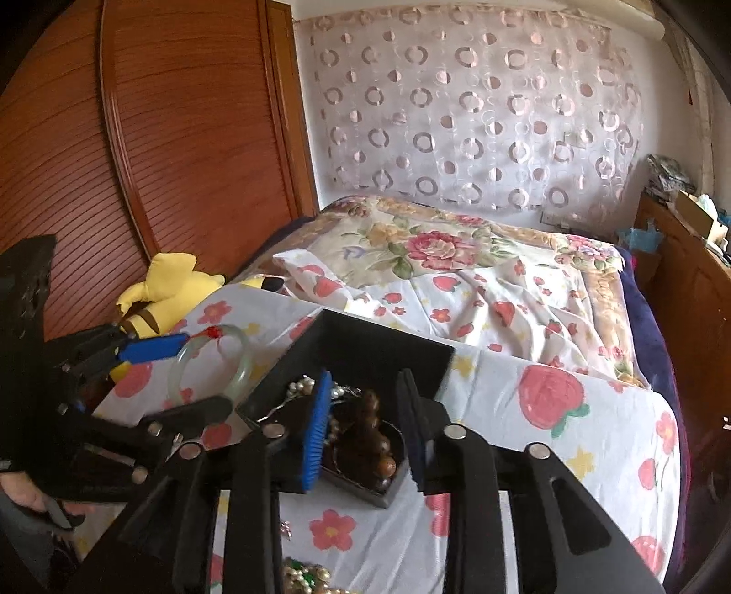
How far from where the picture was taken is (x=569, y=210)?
1.419 meters

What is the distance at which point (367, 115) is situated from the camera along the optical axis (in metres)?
1.638

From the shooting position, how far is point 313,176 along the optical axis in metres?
2.106

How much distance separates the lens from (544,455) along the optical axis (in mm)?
60

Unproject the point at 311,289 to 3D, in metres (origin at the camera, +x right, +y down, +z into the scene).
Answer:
(-0.134, -0.048, 0.708)

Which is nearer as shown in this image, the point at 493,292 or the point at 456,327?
the point at 456,327

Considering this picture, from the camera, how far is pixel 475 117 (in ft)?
4.487

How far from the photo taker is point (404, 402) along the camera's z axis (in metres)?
0.099

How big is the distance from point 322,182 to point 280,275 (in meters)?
1.641

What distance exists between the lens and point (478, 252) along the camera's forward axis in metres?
0.938

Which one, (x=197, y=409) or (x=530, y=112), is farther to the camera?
(x=530, y=112)

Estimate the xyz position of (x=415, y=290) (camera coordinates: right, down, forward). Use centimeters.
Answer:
(14.5, -5.1, 79.7)

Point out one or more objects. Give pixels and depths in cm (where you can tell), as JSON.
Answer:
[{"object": "bead bracelet", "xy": [370, 425]}, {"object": "wooden wardrobe", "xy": [183, 137], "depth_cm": 63.2}, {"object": "box", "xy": [389, 343], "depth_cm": 23.8}, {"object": "bangle", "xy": [242, 366]}]

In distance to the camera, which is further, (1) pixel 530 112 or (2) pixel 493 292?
(1) pixel 530 112

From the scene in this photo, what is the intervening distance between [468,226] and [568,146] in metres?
1.056

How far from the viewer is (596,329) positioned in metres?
0.580

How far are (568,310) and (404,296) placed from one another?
1.623 feet

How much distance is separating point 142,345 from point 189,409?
77 millimetres
